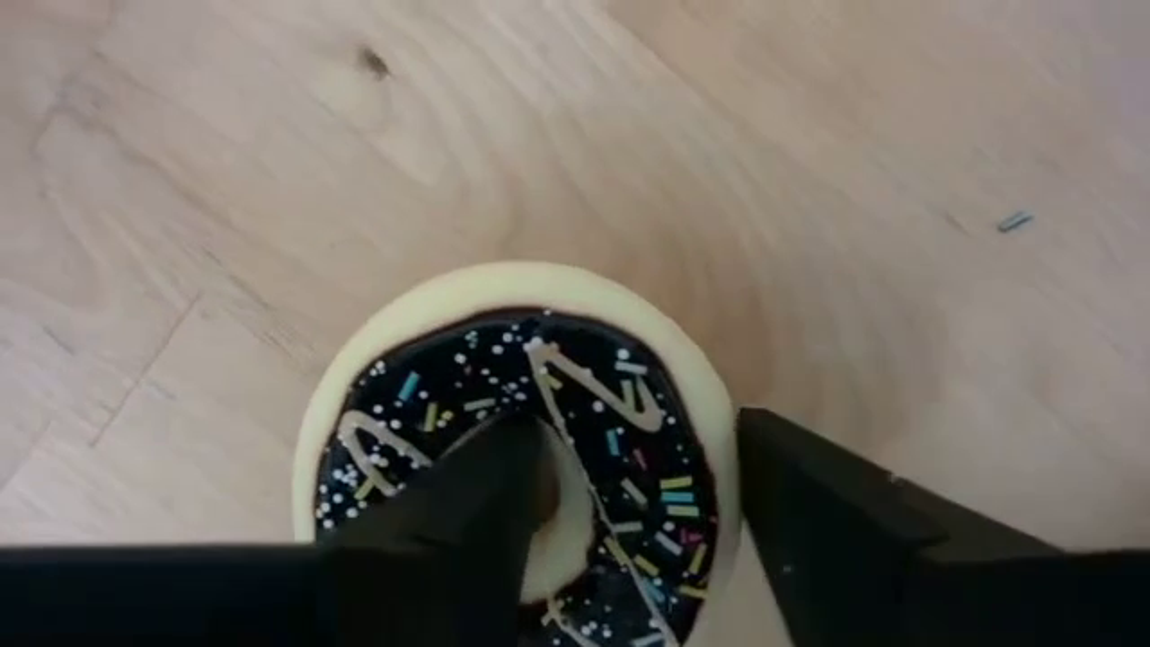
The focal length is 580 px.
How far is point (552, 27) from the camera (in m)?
0.111
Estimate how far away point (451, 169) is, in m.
0.116
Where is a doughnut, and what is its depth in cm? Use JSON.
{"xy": [529, 338], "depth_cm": 8.8}
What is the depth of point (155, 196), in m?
0.121
